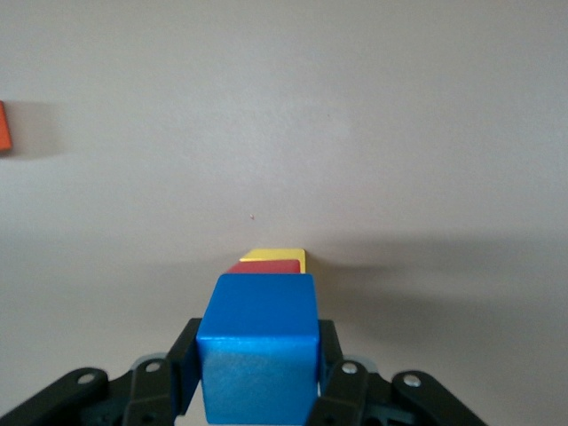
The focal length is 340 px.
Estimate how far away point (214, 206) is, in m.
0.327
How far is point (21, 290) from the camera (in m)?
0.365
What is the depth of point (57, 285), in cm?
35.9
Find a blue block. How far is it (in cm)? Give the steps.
Location: (258, 347)
Endpoints: (198, 349), (318, 349)
Apparent size = 318 - 198 = 120 px
Real size: about 4.7 cm
Distance = focal length * real size / apparent size = 340 * 4.7 / 120 = 13.3 cm
